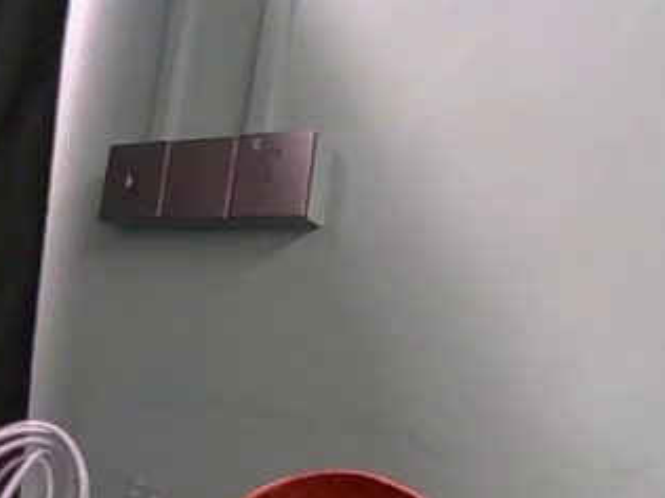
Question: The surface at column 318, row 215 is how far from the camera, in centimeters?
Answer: Approximately 80.8 centimeters

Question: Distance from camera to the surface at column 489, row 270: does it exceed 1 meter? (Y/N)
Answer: N

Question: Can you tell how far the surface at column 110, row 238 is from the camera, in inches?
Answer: Approximately 36.7 inches

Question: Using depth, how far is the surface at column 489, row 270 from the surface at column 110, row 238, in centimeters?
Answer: Approximately 43.8 centimeters

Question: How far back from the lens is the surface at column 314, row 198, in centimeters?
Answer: Approximately 79.8 centimeters

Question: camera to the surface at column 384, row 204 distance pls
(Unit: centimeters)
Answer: Approximately 79.3 centimeters

